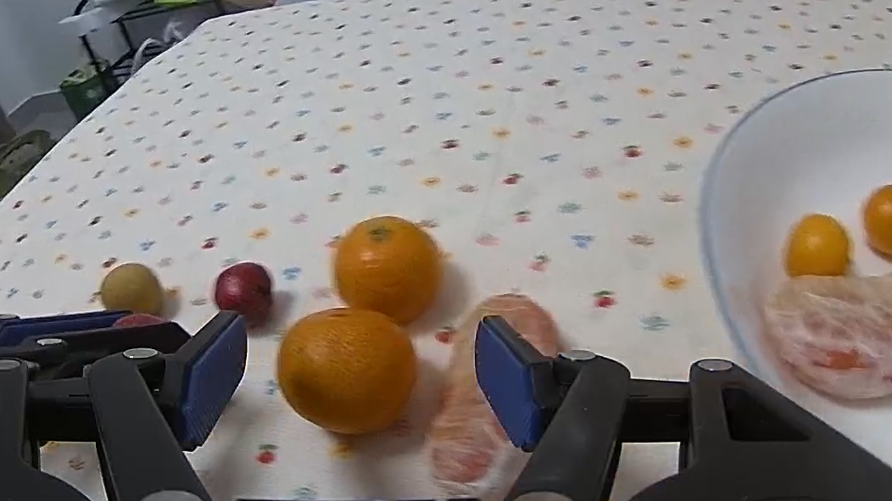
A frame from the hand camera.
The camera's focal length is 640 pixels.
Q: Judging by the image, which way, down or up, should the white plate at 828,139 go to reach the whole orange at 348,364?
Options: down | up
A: down
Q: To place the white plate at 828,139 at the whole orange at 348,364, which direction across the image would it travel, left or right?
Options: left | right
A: left
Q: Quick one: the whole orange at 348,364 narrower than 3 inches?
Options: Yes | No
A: Yes
